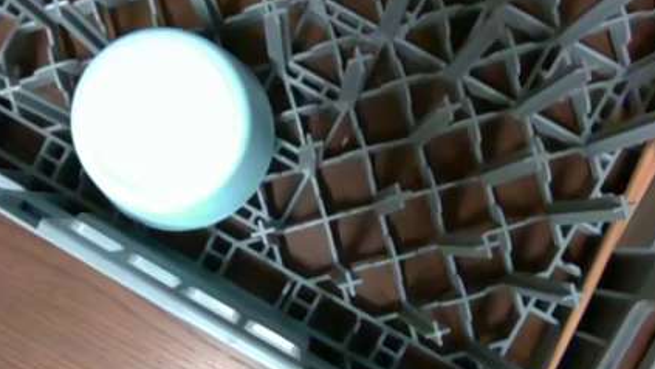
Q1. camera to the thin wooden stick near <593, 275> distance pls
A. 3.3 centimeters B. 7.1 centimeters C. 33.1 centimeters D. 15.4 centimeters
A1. C.

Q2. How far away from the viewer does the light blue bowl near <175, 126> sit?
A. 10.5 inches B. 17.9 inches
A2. A.

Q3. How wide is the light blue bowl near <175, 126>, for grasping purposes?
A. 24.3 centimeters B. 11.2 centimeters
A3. B.

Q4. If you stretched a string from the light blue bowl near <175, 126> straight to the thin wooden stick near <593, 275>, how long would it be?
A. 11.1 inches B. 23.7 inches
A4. A.

